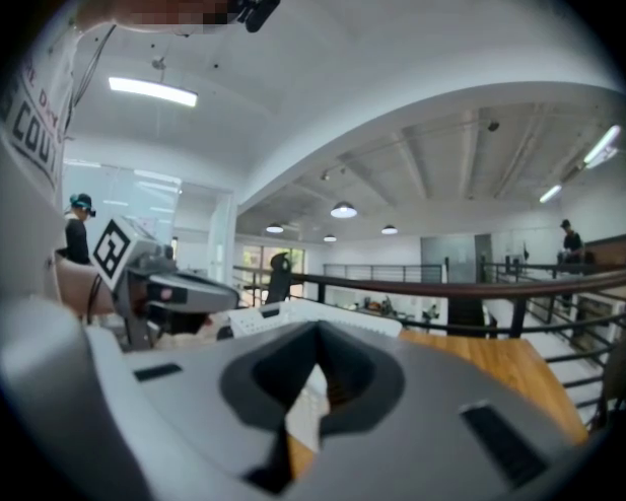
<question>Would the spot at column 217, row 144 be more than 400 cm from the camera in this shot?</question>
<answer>No</answer>
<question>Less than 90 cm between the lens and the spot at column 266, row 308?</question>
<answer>Yes</answer>
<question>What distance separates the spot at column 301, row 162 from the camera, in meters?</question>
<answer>About 1.488 m.</answer>
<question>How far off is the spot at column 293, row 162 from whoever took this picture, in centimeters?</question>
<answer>Close to 154.0 cm.</answer>
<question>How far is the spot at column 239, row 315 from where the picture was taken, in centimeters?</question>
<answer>That's 36.4 cm.</answer>
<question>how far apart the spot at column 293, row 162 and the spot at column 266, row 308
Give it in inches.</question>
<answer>Roughly 62.8 in in a straight line.</answer>
